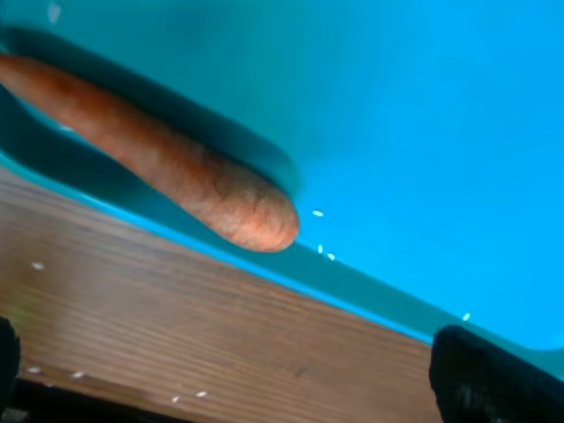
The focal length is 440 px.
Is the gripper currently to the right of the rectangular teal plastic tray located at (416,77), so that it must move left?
no

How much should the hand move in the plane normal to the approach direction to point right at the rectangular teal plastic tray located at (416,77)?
The sideways and vertical offset from the gripper's axis to the rectangular teal plastic tray located at (416,77) is 7.2 cm right and 3.8 cm up.

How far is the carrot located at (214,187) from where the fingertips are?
7.3 cm, roughly.

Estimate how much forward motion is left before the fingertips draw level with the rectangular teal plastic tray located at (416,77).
The rectangular teal plastic tray located at (416,77) is 9.5 cm ahead.

